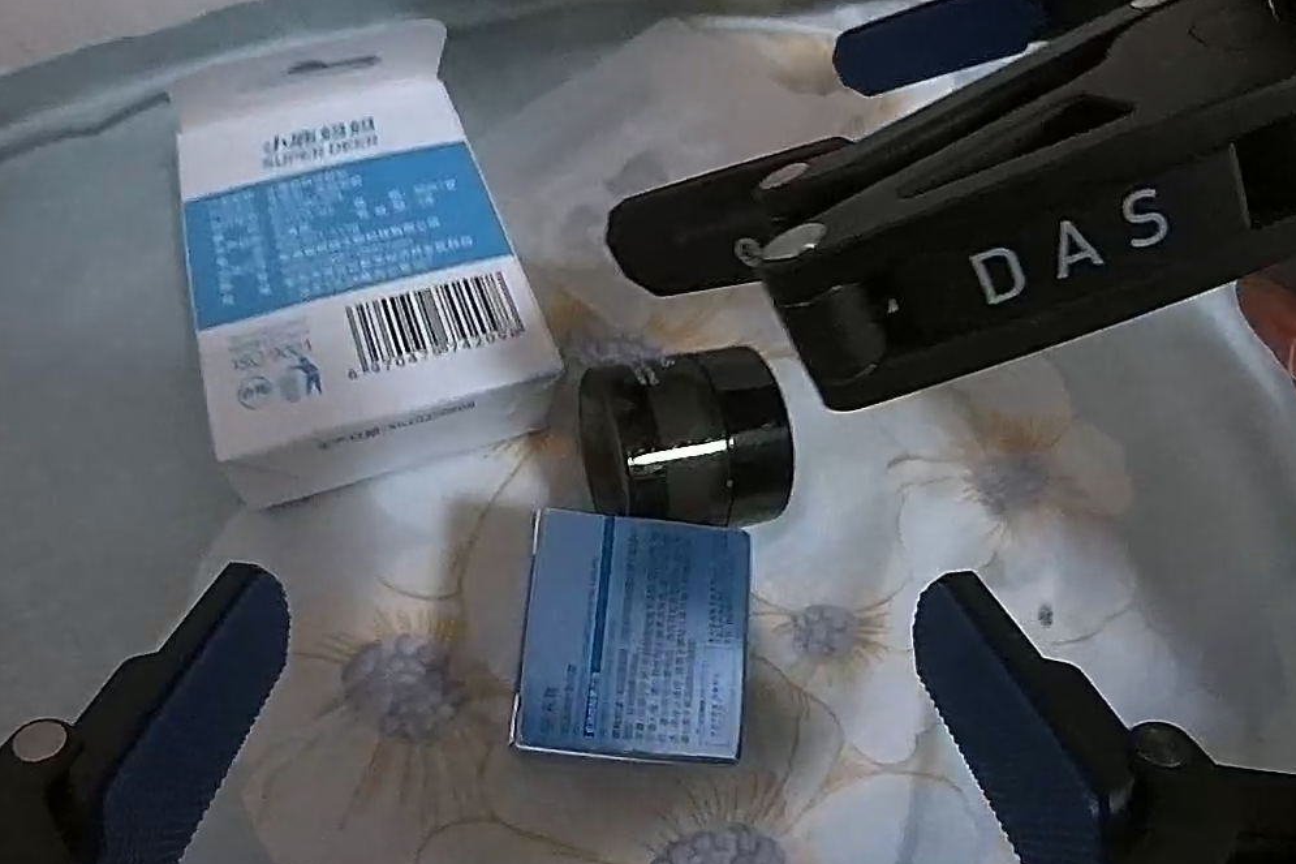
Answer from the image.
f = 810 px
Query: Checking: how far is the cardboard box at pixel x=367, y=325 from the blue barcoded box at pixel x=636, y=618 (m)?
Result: approximately 0.084 meters
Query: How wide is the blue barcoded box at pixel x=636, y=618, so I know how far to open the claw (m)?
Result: approximately 0.043 meters
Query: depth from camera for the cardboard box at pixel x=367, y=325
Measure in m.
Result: approximately 0.170 meters
